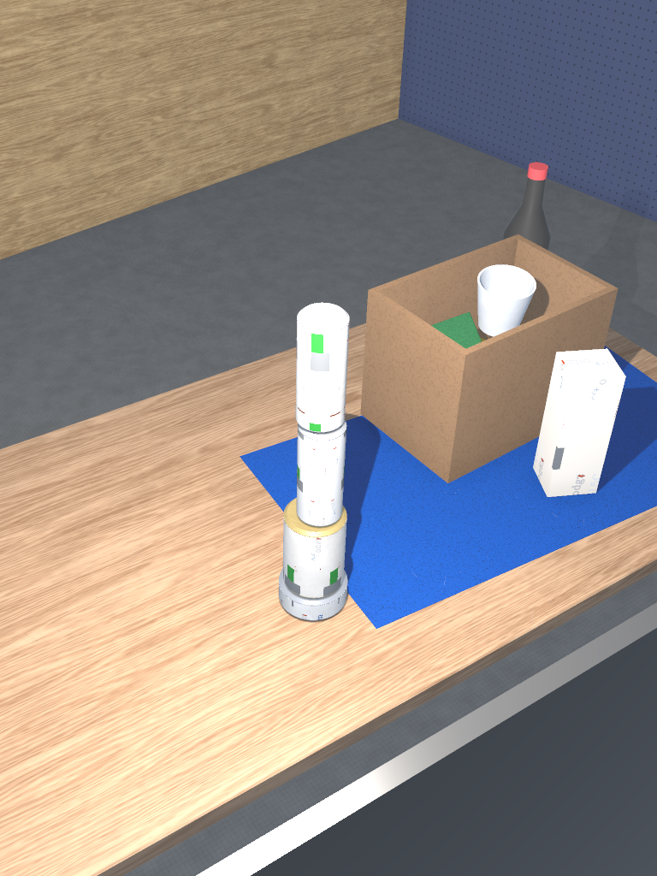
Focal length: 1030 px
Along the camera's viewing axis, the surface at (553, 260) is 1.54 meters out.
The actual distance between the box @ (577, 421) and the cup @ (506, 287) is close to 0.26 meters.
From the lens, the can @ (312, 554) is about 1.19 meters away.
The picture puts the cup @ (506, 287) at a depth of 1.52 meters.
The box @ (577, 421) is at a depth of 1.36 meters.
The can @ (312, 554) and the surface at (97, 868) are 0.40 meters apart.
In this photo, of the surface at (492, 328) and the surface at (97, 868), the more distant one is the surface at (492, 328).
